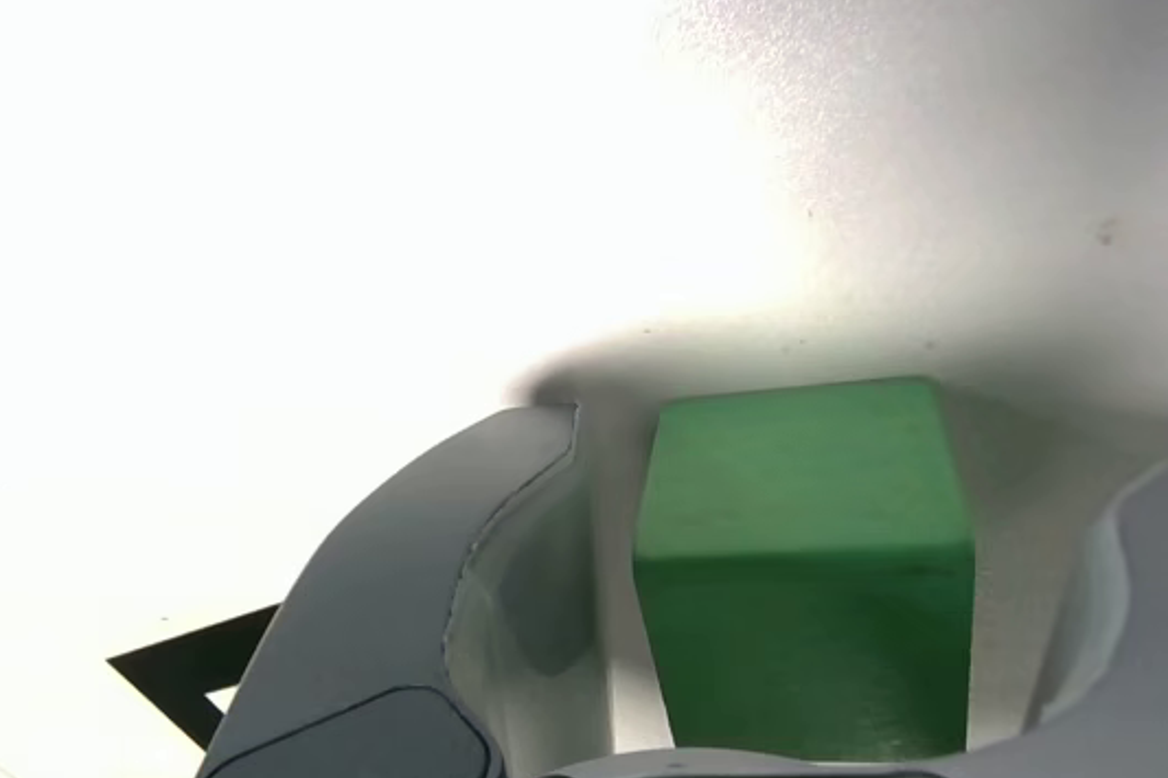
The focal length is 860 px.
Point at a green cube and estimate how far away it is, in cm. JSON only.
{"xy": [805, 544], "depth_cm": 10.1}
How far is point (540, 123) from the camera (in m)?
0.12
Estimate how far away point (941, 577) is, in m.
0.10
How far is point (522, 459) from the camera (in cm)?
10.4
